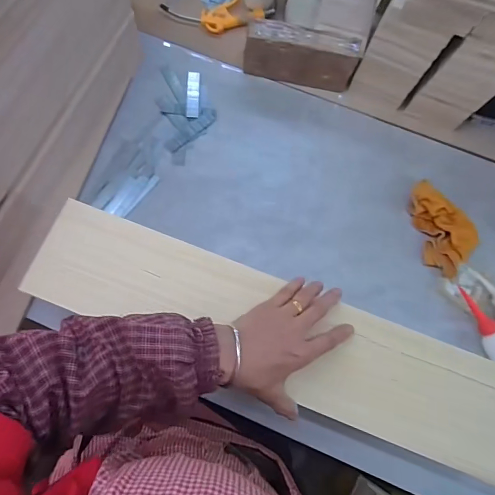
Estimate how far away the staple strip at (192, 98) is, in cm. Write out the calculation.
Endpoints: (193, 71), (192, 119)
Actual size ≈ 9.3 cm
Size in the image = sqrt((193 - 192)^2 + (119 - 71)^2) = 48 px
Focal length ≈ 370 px
Depth = focal length * actual size / size in the image = 370 * 9.3 / 48 = 71.7 cm
